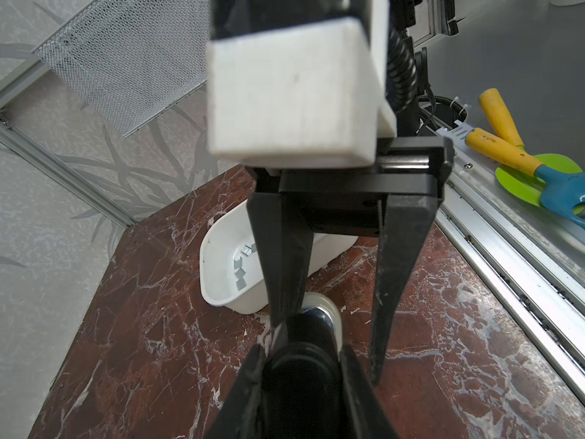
Kindly provide the distance between the point at (105, 423) and the white tub at (216, 243). (Unit: millimetres)
279
Kindly provide the distance between the point at (222, 393) and the point at (212, 207). (Unit: millimetres)
383
Kindly provide the distance between the point at (578, 345) and the point at (63, 246). (Unit: millimetres)
913
Kindly provide the distance between the point at (455, 409) and the point at (129, 178). (Unit: millimetres)
858
